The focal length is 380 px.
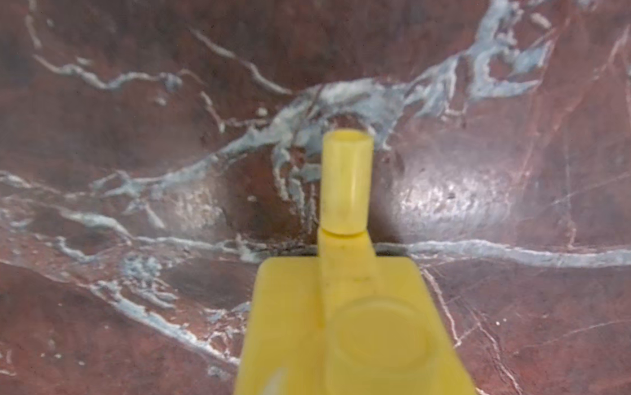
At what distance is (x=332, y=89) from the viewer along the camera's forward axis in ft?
0.314

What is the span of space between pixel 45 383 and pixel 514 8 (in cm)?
17.8

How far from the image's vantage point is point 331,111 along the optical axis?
0.320 feet

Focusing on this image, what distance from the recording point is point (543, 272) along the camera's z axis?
0.117 meters

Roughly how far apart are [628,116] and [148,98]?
0.394 feet

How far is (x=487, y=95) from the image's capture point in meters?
0.097

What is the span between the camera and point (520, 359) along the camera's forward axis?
0.428 feet

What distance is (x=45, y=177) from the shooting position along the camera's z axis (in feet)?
0.333

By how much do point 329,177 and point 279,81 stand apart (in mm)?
29

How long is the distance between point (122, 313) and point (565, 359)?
0.154m

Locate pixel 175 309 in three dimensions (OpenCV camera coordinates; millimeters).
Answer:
(-45, 34, 118)

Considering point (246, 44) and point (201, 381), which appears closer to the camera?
point (246, 44)

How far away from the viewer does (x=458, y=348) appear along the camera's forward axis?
12.8cm

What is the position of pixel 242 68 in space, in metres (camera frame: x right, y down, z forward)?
(-0.017, -0.027, 0.094)

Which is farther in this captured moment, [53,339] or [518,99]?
[53,339]

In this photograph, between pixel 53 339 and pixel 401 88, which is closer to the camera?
pixel 401 88

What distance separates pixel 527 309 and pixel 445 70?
3.11 inches

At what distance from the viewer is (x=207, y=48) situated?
9.2 cm

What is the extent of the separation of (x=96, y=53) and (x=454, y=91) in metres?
0.084

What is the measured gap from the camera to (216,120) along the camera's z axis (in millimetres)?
98

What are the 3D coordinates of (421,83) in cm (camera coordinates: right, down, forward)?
(2.6, -2.5, 9.6)
